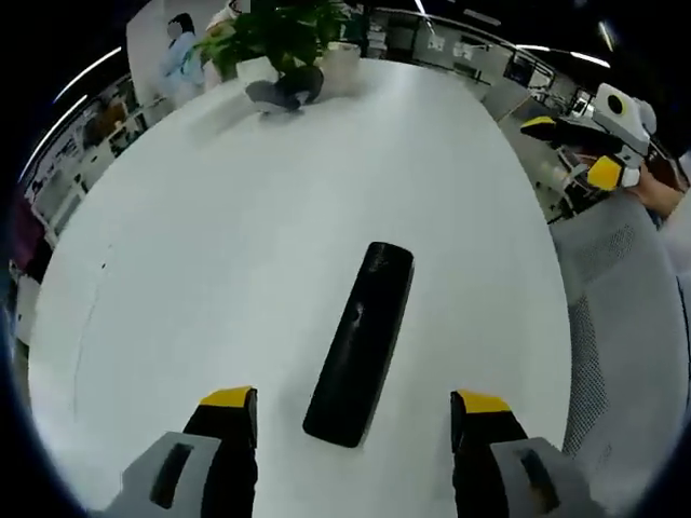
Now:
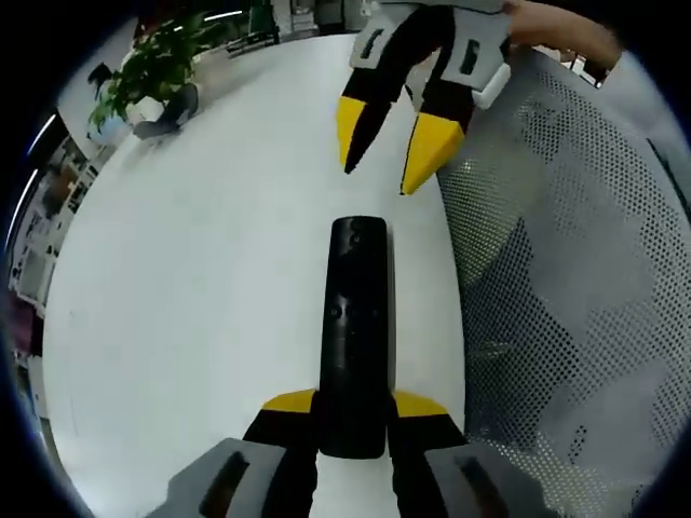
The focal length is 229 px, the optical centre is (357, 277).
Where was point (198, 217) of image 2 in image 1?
[373, 230]
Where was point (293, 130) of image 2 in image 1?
[453, 173]
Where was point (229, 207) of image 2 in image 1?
[416, 235]
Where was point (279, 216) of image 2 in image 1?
[470, 265]
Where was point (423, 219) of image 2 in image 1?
[553, 295]
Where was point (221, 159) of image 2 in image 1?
[382, 171]
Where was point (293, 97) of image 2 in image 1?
[434, 132]
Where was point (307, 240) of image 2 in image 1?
[495, 294]
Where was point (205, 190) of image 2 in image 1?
[374, 200]
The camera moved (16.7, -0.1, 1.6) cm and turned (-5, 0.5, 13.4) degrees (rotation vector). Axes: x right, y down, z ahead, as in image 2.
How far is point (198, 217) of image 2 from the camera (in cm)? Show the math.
In image 1: (373, 230)
Lens distortion: too large to triangulate
Estimated depth ≈ 19.0 cm
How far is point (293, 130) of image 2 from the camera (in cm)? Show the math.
In image 1: (453, 173)
Lens distortion: too large to triangulate
Estimated depth ≈ 23.3 cm
